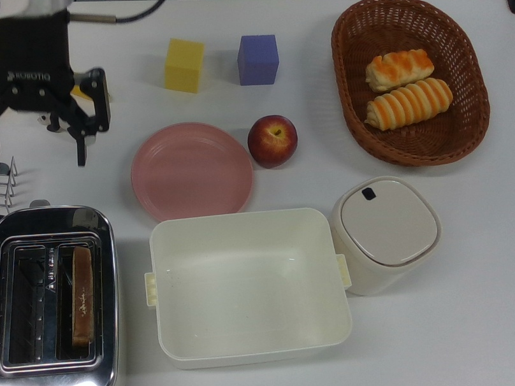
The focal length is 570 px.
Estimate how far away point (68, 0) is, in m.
0.49
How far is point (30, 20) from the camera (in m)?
0.50
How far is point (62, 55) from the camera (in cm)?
52.4
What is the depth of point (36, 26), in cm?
48.7
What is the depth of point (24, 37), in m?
0.49
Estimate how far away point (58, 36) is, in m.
0.51
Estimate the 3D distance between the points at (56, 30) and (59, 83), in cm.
5.6
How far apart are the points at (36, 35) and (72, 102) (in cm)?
9.5
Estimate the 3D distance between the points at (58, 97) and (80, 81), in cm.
2.7
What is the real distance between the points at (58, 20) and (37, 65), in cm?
4.3
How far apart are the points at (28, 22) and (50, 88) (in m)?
0.07
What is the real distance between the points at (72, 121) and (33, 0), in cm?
13.4
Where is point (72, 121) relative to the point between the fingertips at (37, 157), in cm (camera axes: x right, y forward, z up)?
4.5, -4.0, 3.2
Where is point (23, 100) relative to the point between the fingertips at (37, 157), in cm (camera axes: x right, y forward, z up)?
0.0, -5.5, 5.1
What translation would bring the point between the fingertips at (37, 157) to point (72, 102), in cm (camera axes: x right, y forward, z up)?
4.4, -3.3, 5.3
